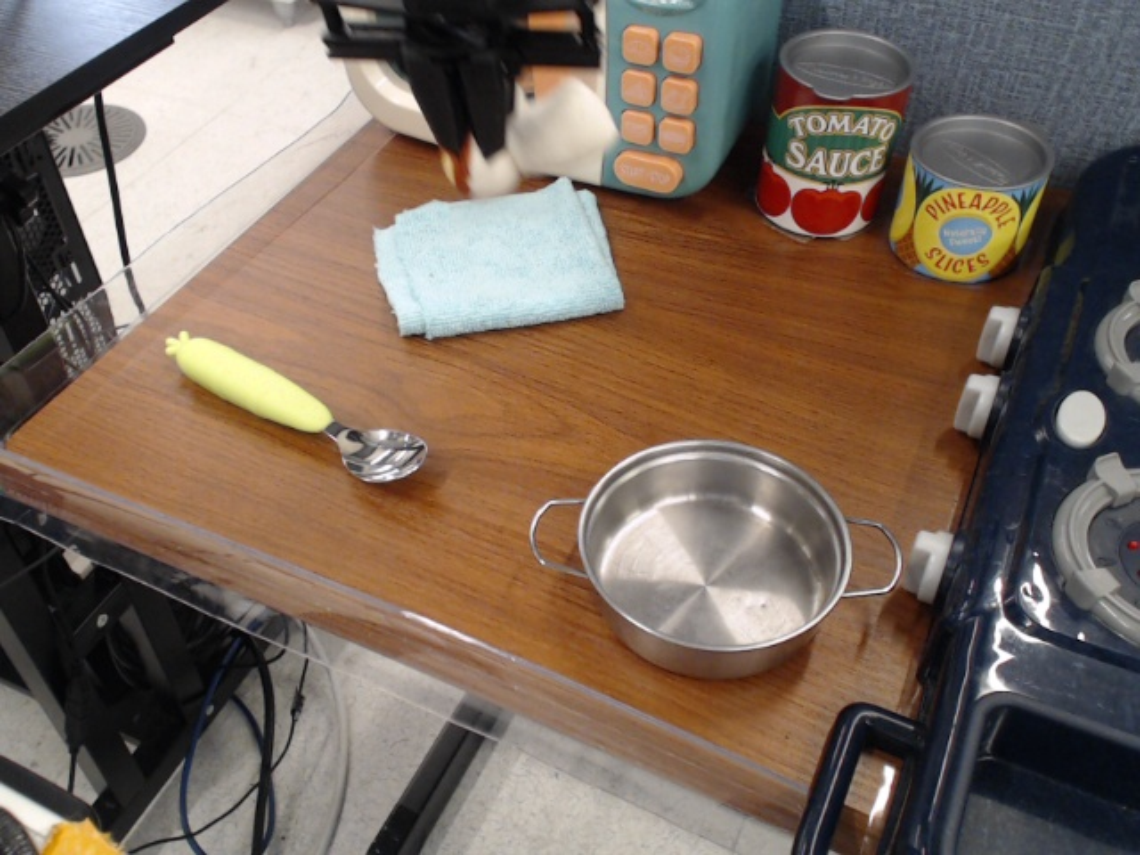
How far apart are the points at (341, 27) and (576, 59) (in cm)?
8.5
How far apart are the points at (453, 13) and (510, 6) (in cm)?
1.9
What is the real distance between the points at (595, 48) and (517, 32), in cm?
2.9
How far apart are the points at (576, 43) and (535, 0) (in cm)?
2.2
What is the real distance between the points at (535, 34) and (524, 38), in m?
0.004
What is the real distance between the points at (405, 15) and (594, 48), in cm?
6.5
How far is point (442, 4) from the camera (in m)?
0.36
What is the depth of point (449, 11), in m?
0.36
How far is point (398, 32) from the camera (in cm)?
38.4
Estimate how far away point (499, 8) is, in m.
0.36
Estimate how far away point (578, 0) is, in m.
0.35
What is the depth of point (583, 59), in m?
0.38
